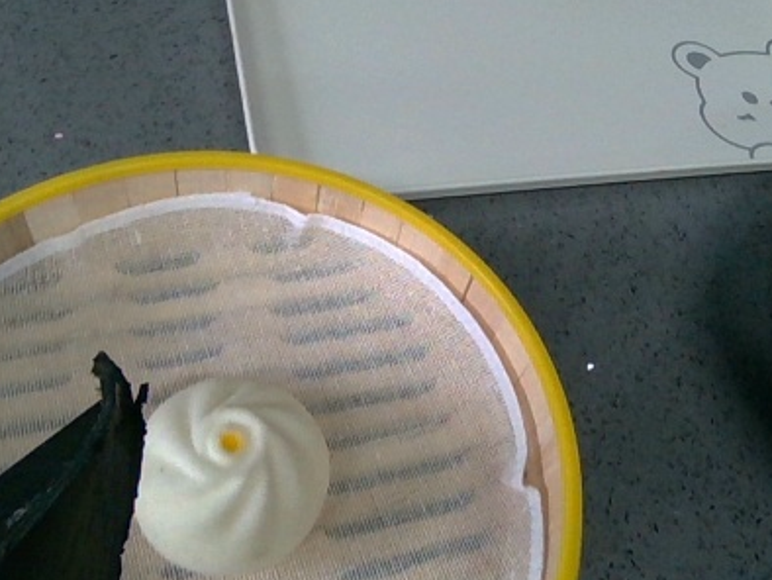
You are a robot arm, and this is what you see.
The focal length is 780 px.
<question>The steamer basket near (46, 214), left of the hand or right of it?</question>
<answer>Left, as far as I can tell.</answer>
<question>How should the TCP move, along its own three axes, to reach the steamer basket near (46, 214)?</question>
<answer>It's 124 millimeters to the left, 49 millimeters down and 154 millimeters forward in the gripper's frame.</answer>
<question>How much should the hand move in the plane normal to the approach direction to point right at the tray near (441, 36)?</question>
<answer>The alignment correction needed for the tray near (441, 36) in the gripper's frame is 21 millimeters to the right and 48 millimeters down.</answer>
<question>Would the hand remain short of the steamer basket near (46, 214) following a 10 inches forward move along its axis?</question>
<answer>no</answer>
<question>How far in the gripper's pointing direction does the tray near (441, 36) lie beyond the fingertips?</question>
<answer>Approximately 377 millimeters.</answer>
